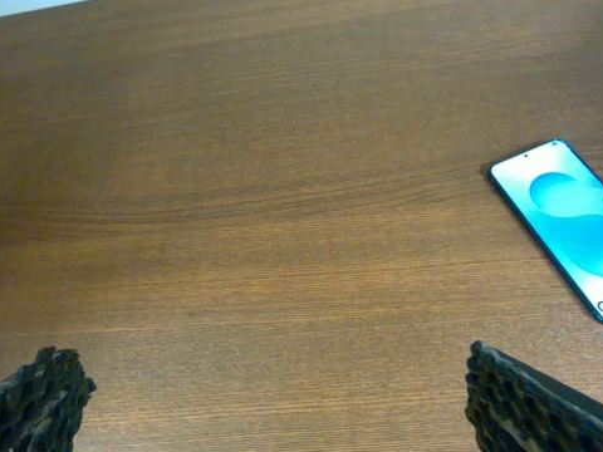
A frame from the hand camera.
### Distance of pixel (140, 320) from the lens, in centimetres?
Approx. 36.4 centimetres.

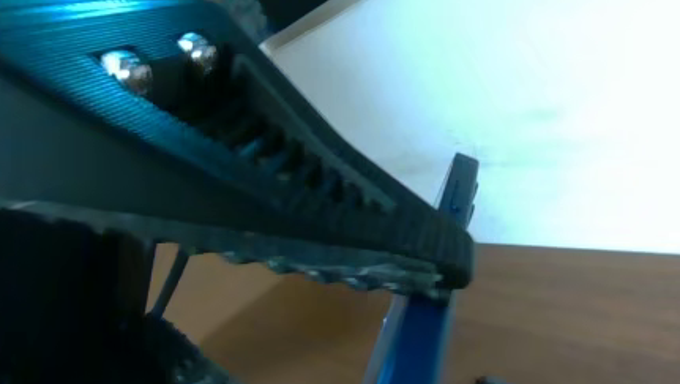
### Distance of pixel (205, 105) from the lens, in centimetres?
Approx. 10.2 centimetres.

